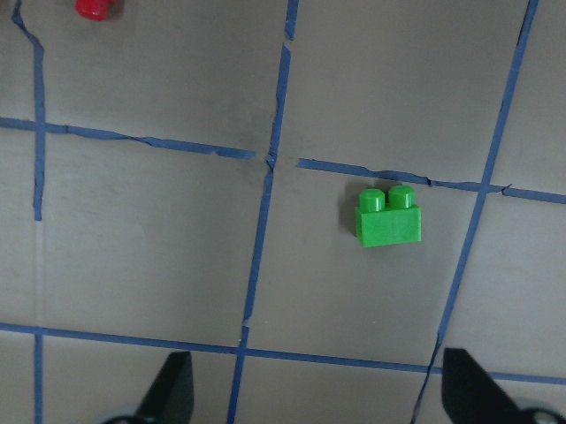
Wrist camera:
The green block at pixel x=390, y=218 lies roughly 29.0 centimeters from the fingertips.
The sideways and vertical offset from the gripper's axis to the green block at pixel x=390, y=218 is 9.7 centimeters right and 2.6 centimeters up.
